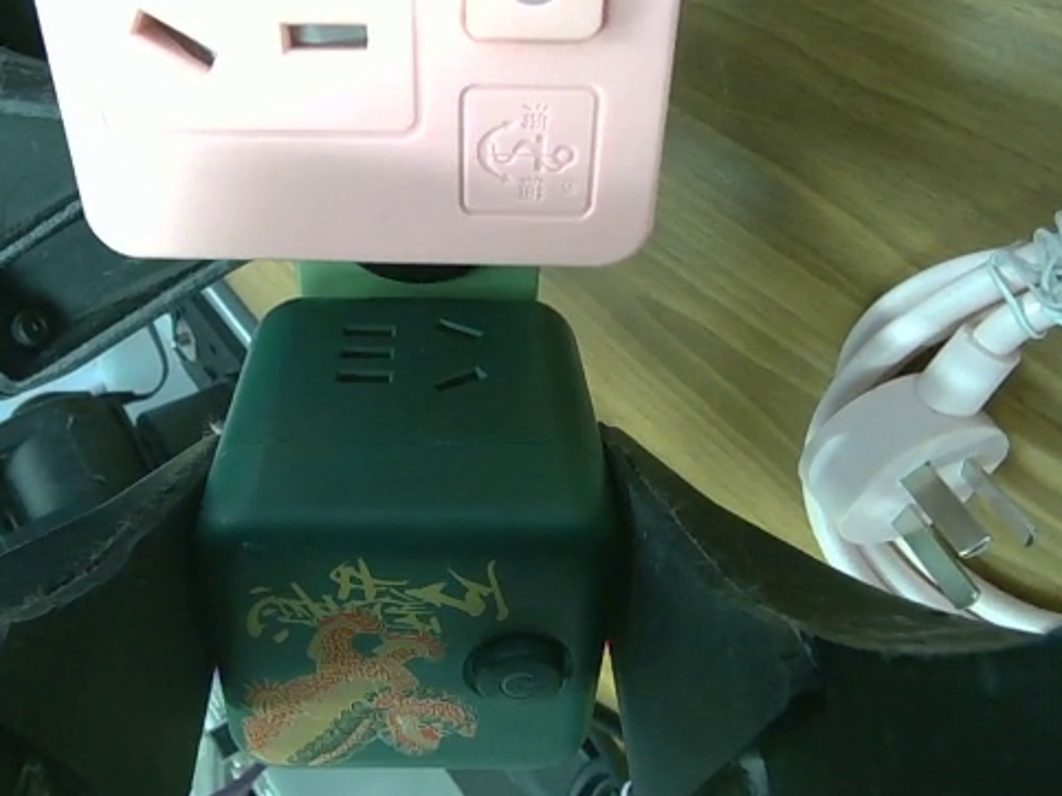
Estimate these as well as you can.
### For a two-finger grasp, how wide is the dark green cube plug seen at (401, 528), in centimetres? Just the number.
5.4

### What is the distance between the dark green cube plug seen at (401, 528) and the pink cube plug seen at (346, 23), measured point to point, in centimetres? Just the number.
6.1

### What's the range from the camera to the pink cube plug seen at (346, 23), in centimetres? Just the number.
9.9

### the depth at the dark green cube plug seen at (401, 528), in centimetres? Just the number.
11.0

